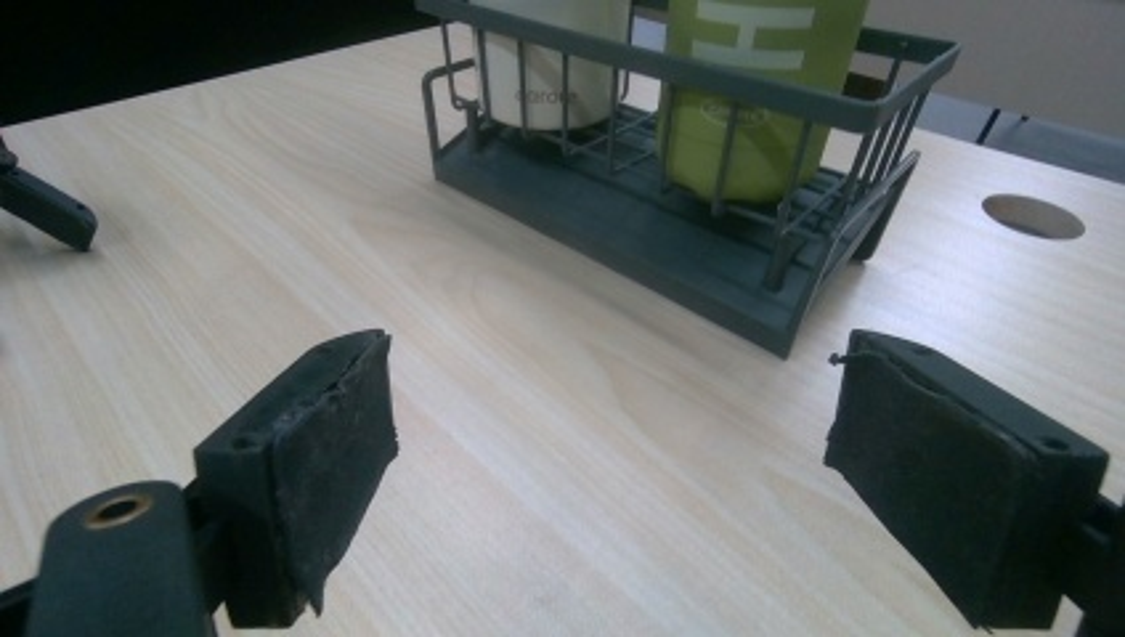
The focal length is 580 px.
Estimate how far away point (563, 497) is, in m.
0.19
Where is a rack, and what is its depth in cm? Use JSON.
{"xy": [738, 258], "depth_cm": 25.4}
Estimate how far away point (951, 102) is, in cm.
216.9
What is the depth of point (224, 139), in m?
0.39
